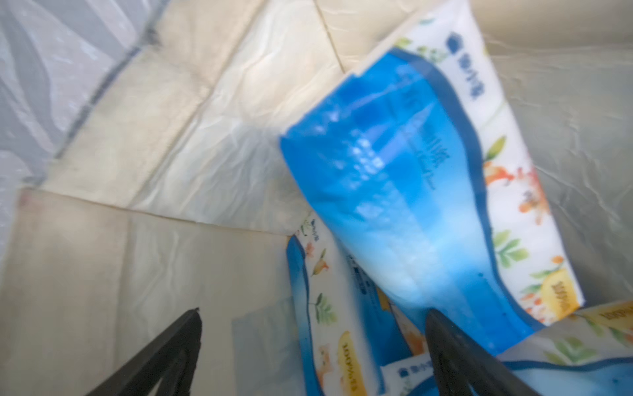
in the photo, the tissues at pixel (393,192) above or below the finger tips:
Above.
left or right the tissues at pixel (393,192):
Right.
